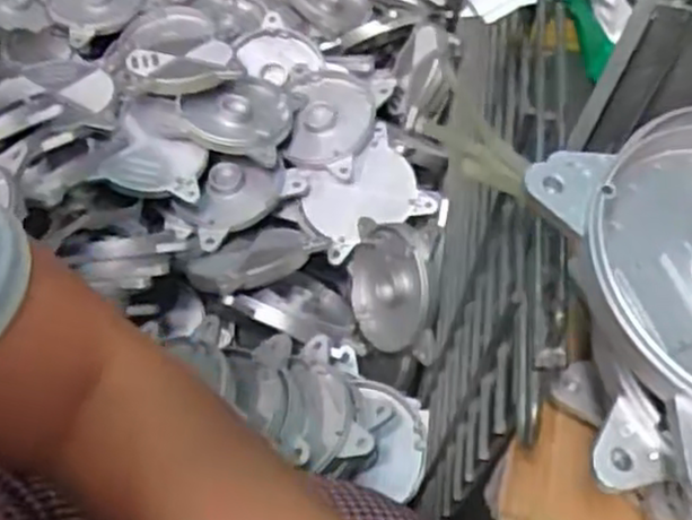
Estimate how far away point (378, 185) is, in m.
0.991
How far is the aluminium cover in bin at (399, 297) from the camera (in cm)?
91.9
